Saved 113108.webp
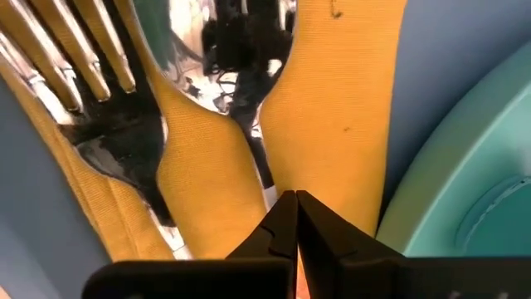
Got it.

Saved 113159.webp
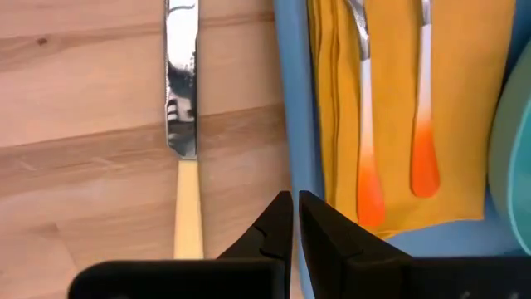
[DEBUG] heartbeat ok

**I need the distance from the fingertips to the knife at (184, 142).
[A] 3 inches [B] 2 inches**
A

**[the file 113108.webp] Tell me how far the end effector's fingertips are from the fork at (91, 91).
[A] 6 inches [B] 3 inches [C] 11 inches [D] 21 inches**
B

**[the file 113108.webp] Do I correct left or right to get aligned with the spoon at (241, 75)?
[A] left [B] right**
A

